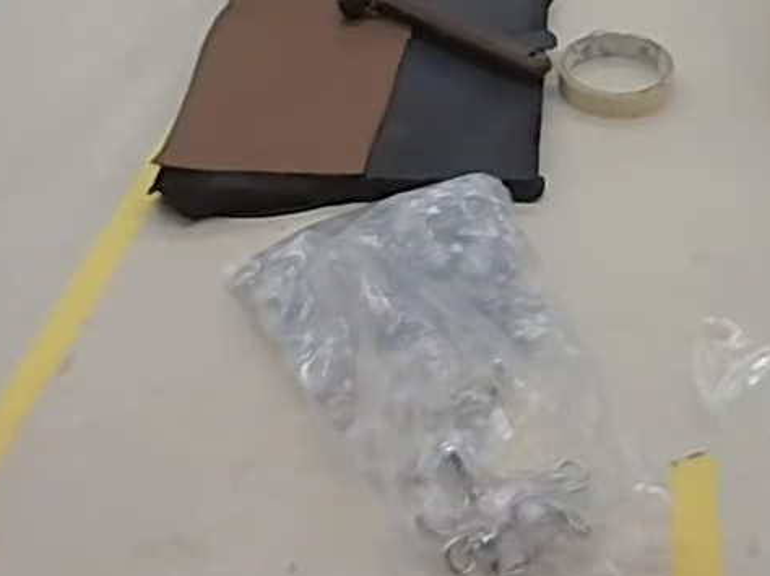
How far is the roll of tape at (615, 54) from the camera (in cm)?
73.1
